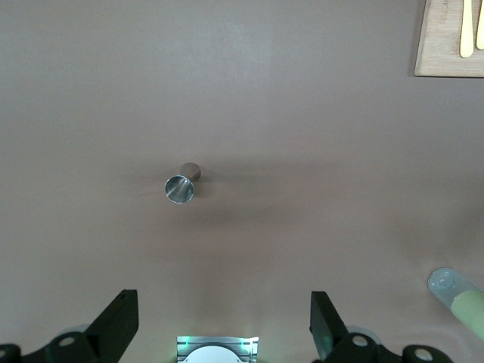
* **remaining stroke from the gripper tips to the metal jigger at (178, 187):** 31.5 cm
* **sideways offset of the metal jigger at (178, 187) from fingertips:** left 9.7 cm
* **the metal jigger at (178, 187) vertical offset from gripper line, end-effector frame:** up 3.1 cm
